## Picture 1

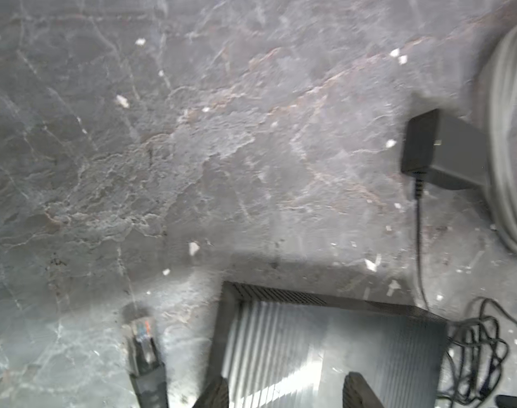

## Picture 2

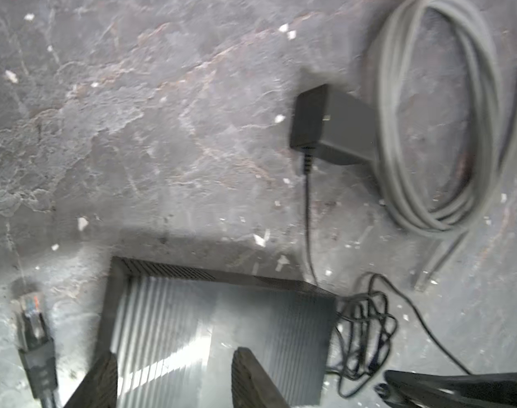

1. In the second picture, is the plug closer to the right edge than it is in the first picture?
no
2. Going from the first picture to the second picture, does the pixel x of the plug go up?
no
